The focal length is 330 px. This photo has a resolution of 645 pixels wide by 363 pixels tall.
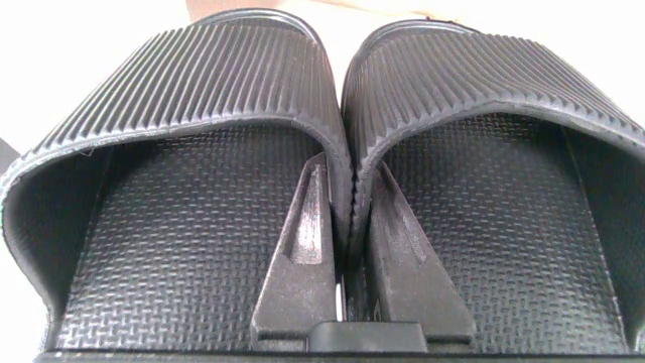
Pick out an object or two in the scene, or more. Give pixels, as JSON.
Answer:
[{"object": "black slippers", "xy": [202, 232]}]

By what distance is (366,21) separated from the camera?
1.465 feet
